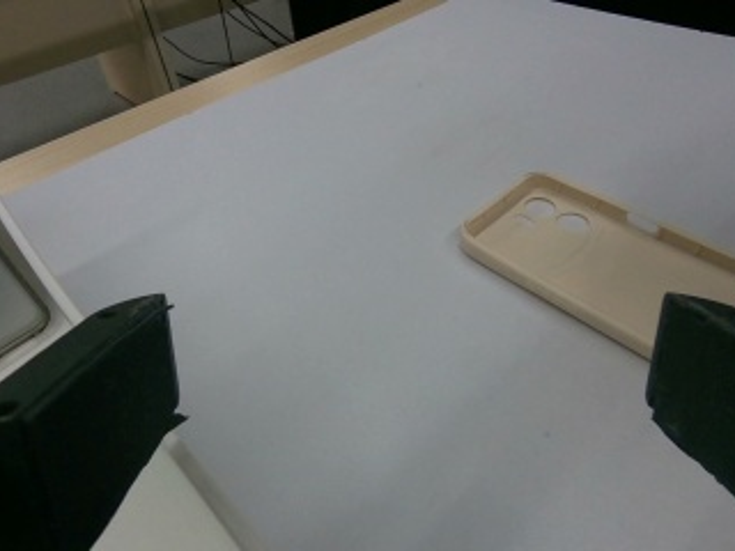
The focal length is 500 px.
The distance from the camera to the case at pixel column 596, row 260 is 265 mm.
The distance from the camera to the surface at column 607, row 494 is 180 mm.
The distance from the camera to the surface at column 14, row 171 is 402 mm.
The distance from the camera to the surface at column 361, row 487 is 186 mm.
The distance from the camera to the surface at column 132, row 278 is 271 mm.
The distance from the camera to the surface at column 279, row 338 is 238 mm.
